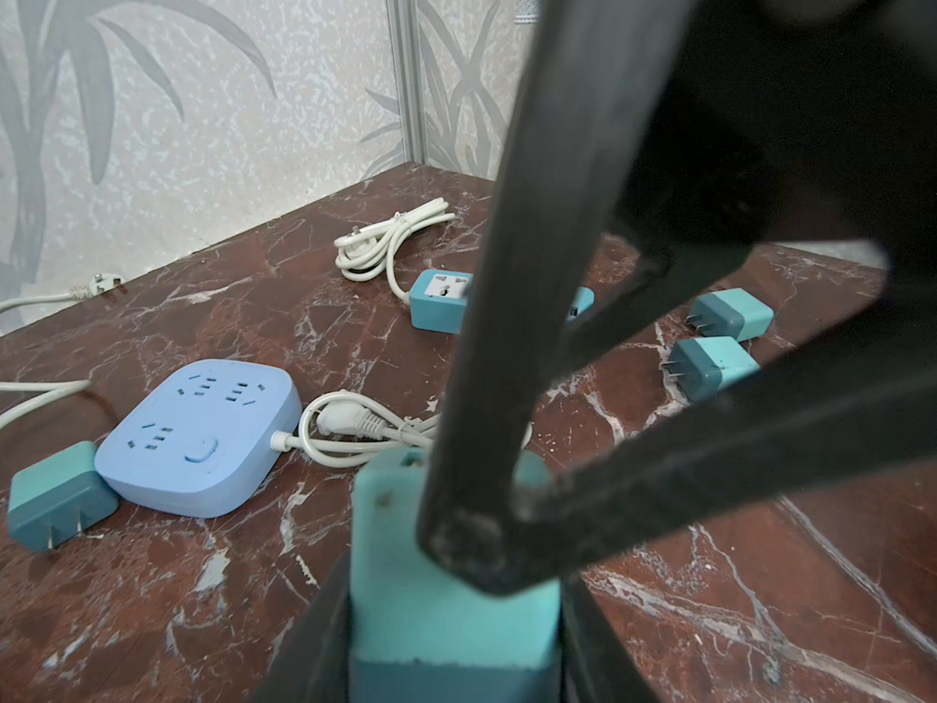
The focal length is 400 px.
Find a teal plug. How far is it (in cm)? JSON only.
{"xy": [64, 499], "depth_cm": 22.2}
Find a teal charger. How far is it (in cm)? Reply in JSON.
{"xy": [447, 642], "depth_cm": 7.1}
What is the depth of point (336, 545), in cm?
22.3
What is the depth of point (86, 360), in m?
0.349
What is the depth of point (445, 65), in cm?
64.8
